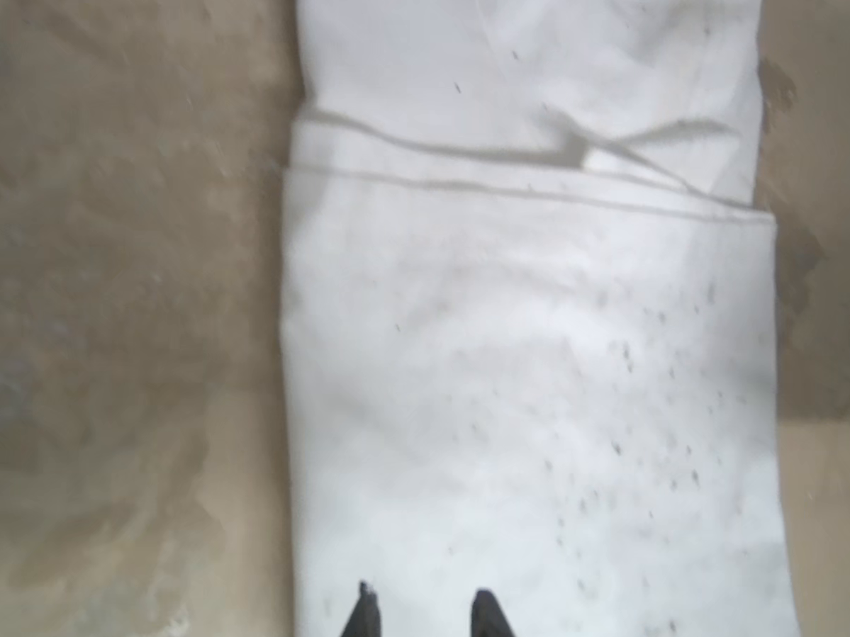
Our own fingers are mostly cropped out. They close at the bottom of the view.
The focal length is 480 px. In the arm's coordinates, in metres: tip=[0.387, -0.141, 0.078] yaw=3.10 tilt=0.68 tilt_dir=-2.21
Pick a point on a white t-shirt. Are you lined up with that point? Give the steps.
White t-shirt: at (509, 370)
Going straight down, the gripper lands at: (346, 535)
Gap right in the picture ≈ 0.054 m
Gap up in the picture ≈ 0.047 m
Picture right, in the arm's axes = (cos(yaw), sin(yaw)) = (cos(3.10), sin(3.10)) = (-0.999, 0.042)
Picture up, in the arm's axes = (-sin(yaw), cos(yaw)) = (-0.042, -0.999)
Move = gap right * picture right + gap up * picture up = 0.054 * (-0.999, 0.042) + 0.047 * (-0.042, -0.999) = (-0.056, -0.045) m
Target = tip + move = (0.387, -0.141) + (-0.056, -0.045) = (0.331, -0.186) m
Length of the move = sqrt((-0.056)^2 + (-0.045)^2) = 0.072 m
Lined up (within 0.02 m)? 0.072 >= 0.02, so no
